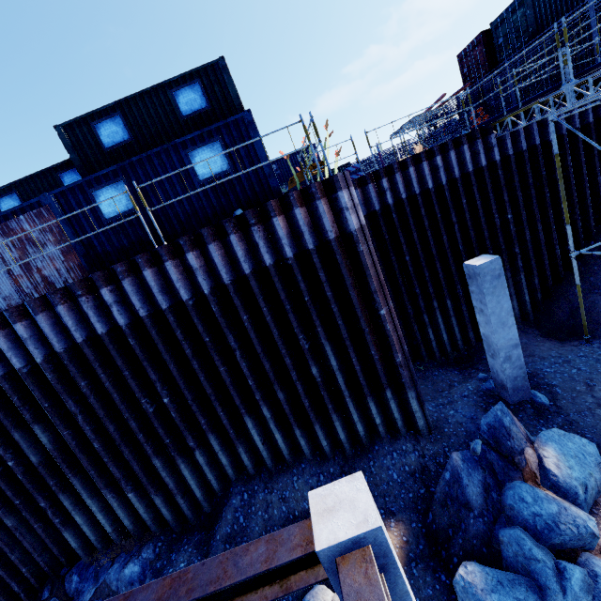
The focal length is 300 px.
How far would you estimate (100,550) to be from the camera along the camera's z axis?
25.9 ft

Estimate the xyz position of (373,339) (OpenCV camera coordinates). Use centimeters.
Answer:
(176, 94, 727)

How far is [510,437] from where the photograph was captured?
6.25m

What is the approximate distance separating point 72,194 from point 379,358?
9.31m

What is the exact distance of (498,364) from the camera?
27.0 ft

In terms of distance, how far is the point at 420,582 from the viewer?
5.66 meters

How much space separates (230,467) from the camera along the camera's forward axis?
7.68 metres

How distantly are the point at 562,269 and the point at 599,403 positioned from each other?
242 inches

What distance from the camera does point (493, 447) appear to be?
20.4 feet

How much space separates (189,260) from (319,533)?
5.42 meters

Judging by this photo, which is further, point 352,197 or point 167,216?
point 167,216

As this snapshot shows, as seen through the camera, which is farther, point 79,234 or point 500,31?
point 500,31

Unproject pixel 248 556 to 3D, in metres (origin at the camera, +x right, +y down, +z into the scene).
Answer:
(-0.50, 2.47, 2.90)

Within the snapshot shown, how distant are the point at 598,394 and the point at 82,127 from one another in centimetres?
1738

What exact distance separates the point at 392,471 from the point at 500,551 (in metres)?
2.47

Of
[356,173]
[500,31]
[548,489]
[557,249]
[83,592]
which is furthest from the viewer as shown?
[500,31]

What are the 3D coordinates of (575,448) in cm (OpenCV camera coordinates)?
(560, 301, 612)

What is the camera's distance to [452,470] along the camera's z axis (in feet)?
19.7

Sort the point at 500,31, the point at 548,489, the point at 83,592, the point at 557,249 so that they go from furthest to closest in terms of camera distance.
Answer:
the point at 500,31 → the point at 557,249 → the point at 83,592 → the point at 548,489

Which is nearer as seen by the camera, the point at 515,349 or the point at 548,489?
the point at 548,489

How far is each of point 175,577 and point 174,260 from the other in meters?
5.25

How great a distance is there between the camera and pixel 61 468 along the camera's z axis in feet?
23.9

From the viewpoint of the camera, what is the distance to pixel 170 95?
10.0m
